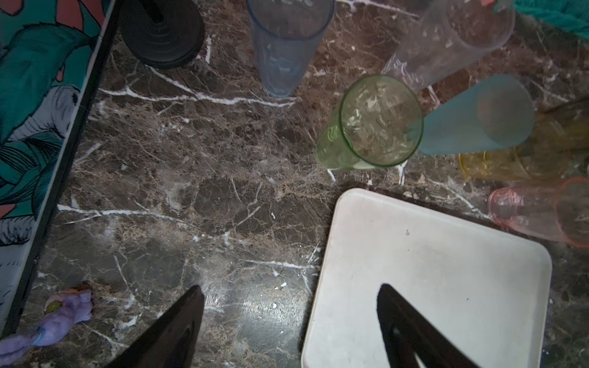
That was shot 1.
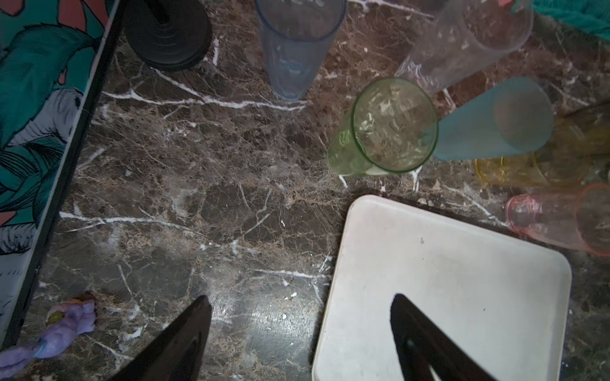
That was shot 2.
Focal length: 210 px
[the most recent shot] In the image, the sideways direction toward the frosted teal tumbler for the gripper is right.
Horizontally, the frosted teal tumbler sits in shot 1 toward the right.
